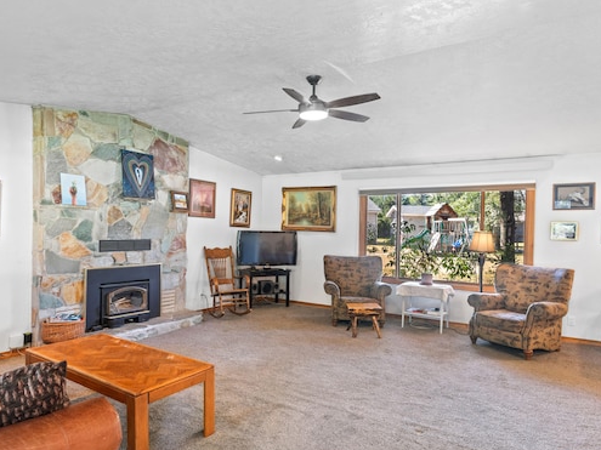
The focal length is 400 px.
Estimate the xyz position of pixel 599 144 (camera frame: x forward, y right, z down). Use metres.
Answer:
(5.02, 3.43, -0.92)

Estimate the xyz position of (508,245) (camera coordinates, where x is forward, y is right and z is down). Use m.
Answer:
(5.89, 2.86, 0.29)

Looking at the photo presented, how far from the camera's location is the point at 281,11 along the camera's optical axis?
2.55 m

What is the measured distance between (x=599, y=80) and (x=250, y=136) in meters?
3.71

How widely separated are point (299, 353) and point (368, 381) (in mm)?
952

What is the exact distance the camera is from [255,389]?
331cm

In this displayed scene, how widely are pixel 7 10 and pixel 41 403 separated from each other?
227 centimetres

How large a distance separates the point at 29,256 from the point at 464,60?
4.63m

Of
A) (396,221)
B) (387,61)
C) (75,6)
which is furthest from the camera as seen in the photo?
(396,221)

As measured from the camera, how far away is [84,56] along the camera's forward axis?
3.06m

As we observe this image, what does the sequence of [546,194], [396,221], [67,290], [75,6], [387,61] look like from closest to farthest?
[75,6]
[387,61]
[67,290]
[546,194]
[396,221]

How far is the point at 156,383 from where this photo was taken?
7.49 feet

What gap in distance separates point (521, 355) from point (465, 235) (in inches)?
81.7

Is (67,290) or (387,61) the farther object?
(67,290)

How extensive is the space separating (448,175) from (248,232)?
3.24 metres

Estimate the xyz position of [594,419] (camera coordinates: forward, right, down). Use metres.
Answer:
(3.11, 2.14, 1.43)

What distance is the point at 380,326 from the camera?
226 inches

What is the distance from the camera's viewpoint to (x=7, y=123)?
3.98 m

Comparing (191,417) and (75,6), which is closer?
(75,6)

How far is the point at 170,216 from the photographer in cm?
568

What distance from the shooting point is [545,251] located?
5.53 metres

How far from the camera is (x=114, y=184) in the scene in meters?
4.91

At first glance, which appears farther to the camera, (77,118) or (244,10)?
(77,118)
